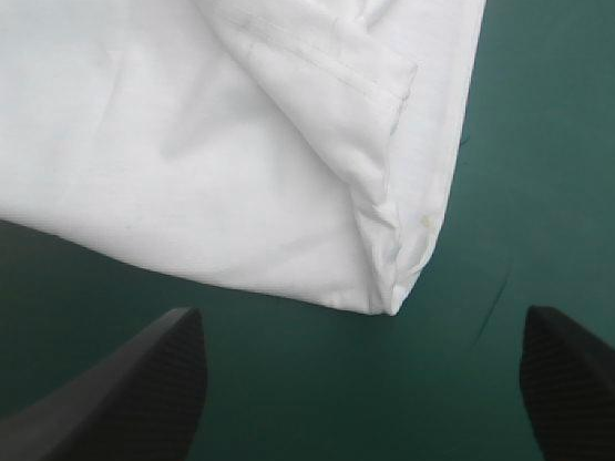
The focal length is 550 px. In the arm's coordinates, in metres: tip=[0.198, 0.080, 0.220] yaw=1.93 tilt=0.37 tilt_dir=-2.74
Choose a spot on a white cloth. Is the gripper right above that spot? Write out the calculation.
White cloth: pixel (242, 125)
Spot straight below the gripper: (359, 272)
Error right in the picture ≈ -0.057 m
Error up in the picture ≈ 0.068 m
Picture right, in the arm's axes = (cos(yaw), sin(yaw)) = (cos(1.93), sin(1.93)) = (-0.352, 0.936)
Picture up, in the arm's axes = (-sin(yaw), cos(yaw)) = (-0.936, -0.352)
Move = error right * picture right + error up * picture up = -0.057 * (-0.352, 0.936) + 0.068 * (-0.936, -0.352) = (-0.044, -0.077) m
Goal = tip + move = (0.198, 0.080) + (-0.044, -0.077) = (0.154, 0.003) m
Length of the move = sqrt((-0.044)^2 + (-0.077)^2) = 0.089 m
Lined up (within 0.02 m)? 0.089 >= 0.02, so no
